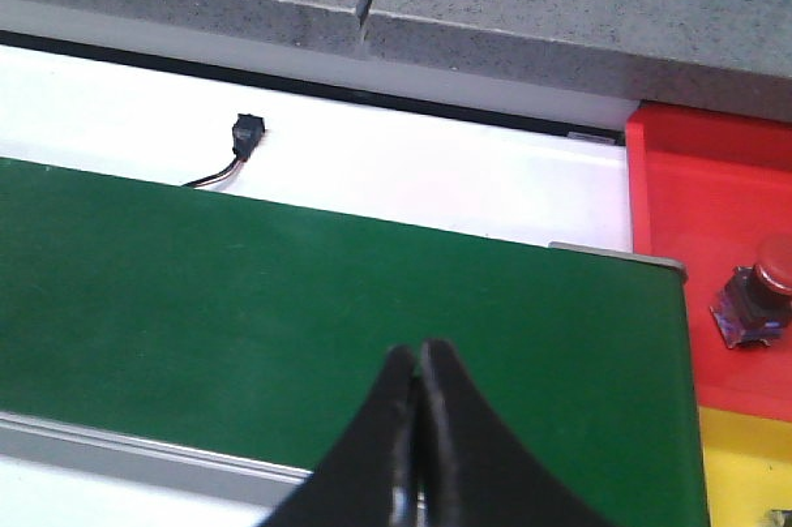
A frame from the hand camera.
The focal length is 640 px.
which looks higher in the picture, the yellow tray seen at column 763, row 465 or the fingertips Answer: The fingertips
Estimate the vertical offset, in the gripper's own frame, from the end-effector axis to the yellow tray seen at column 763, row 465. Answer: Down 18.8 centimetres
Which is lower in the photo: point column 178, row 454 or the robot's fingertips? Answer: Point column 178, row 454
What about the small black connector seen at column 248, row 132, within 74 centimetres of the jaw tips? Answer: Yes
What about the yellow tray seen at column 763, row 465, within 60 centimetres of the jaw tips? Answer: Yes
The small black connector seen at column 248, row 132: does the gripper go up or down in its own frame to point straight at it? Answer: Down
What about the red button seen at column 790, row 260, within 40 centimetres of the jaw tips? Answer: Yes
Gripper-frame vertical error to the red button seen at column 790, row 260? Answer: Down 8.0 centimetres
